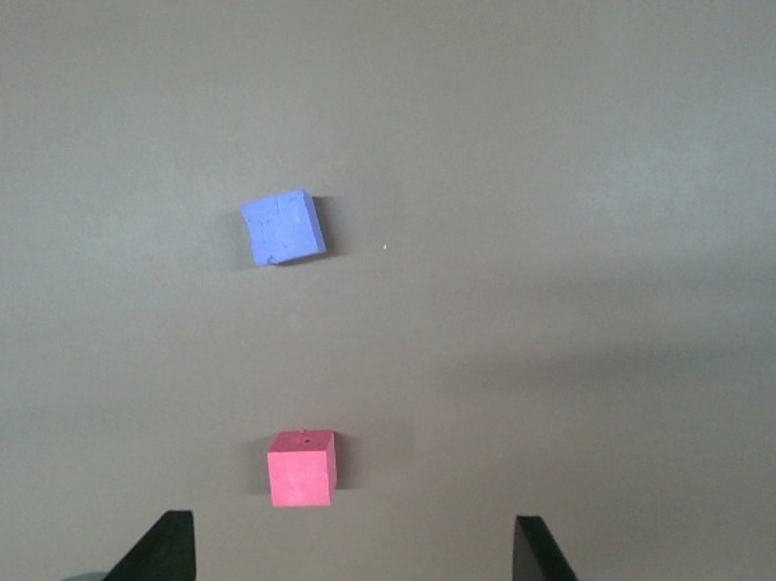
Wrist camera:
- the pinkish-red foam cube located at (302, 454) est. width: 2.6 inches
- object width the purple-blue cube located at (283, 222): 2.5 inches
- camera depth of the pinkish-red foam cube located at (302, 454): 21.3 inches
- estimated depth of the purple-blue cube located at (283, 222): 19.8 inches
